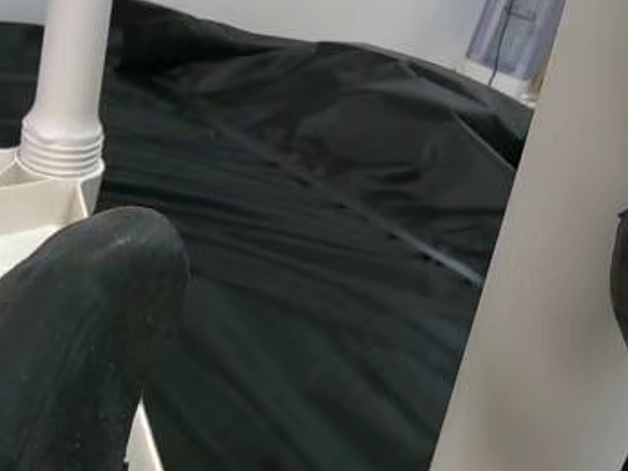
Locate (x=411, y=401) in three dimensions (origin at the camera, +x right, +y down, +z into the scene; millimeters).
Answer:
(52, 86, 388)

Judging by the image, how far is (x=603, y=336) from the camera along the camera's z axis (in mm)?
105

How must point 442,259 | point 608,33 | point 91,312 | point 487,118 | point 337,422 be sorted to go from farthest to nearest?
point 487,118, point 442,259, point 337,422, point 608,33, point 91,312

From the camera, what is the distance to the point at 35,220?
41.2cm

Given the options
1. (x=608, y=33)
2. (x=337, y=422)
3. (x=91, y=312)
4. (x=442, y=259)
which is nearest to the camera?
(x=91, y=312)

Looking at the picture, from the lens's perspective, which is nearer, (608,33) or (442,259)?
(608,33)

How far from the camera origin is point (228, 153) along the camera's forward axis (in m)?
0.619

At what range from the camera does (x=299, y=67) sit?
729 mm

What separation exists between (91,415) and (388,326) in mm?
381

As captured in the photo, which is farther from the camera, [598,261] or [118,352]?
[598,261]

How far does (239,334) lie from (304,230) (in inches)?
5.54

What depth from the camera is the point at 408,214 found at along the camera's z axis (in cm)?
59.6

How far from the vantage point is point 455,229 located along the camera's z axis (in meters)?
0.593

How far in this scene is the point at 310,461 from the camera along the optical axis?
1.098ft

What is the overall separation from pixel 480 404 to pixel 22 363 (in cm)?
7.7

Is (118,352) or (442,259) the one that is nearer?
(118,352)

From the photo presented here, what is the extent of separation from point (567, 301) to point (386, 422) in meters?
0.275

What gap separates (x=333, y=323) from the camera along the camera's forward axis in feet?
1.412

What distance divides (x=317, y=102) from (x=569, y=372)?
0.628 meters

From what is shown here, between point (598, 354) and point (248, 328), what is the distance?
309 mm

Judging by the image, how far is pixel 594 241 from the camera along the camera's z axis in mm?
101

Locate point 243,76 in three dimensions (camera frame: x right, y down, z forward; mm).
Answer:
(-66, -150, 694)

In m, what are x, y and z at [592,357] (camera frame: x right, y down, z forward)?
(0.041, 0.018, 0.106)
